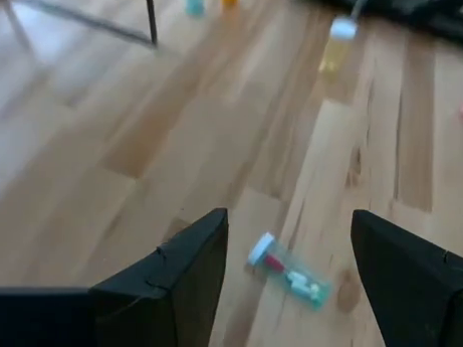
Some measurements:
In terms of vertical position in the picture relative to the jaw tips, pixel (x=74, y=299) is further down.
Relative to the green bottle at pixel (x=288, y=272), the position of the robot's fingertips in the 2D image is higher.
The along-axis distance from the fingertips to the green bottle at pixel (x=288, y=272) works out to 11.4 cm.
